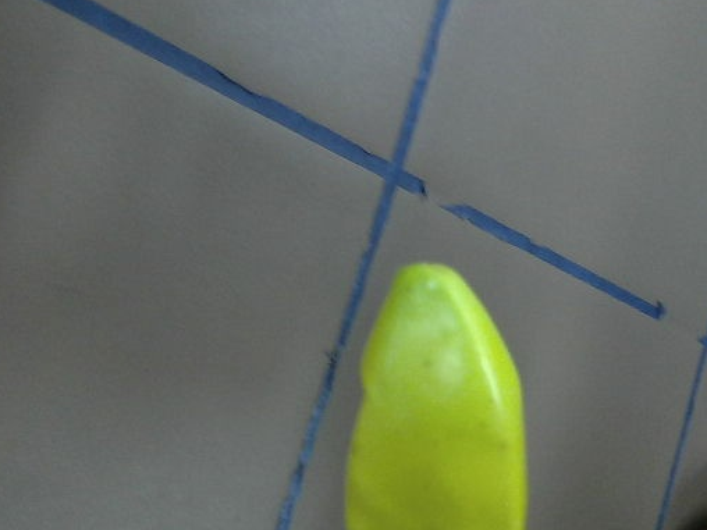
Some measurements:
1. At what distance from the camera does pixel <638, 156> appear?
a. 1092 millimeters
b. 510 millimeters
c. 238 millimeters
b
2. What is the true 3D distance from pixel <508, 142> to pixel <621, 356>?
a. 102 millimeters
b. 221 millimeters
b
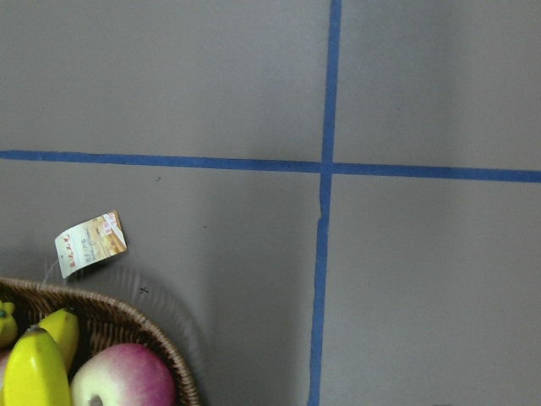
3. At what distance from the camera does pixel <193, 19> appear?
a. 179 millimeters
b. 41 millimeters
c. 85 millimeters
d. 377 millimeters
d
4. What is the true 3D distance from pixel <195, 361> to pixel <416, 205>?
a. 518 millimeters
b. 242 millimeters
b
